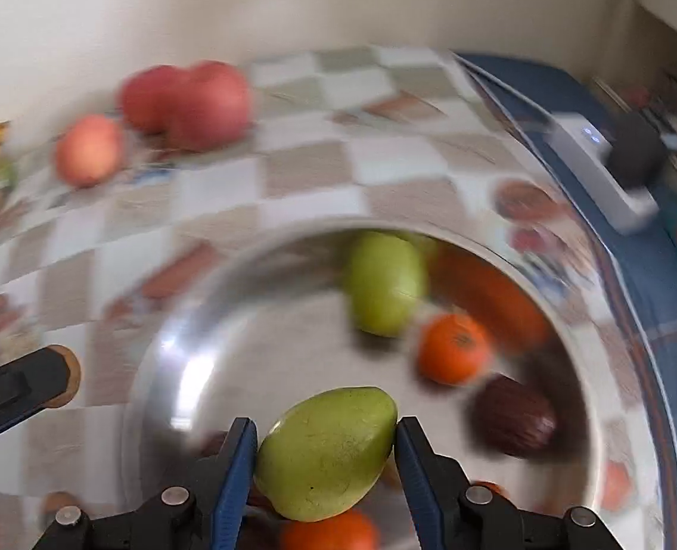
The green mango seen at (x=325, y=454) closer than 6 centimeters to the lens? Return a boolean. false
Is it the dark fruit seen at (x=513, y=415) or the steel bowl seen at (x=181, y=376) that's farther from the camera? The steel bowl, it's more distant.
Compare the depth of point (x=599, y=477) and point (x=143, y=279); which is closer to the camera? Pretty sure it's point (x=599, y=477).
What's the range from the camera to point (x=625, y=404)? Close to 16.3 centimeters.
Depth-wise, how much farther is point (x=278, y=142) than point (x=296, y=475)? I'd say 18.6 centimeters.
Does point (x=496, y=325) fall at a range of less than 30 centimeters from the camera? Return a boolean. true
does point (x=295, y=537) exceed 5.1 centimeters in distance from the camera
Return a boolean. true
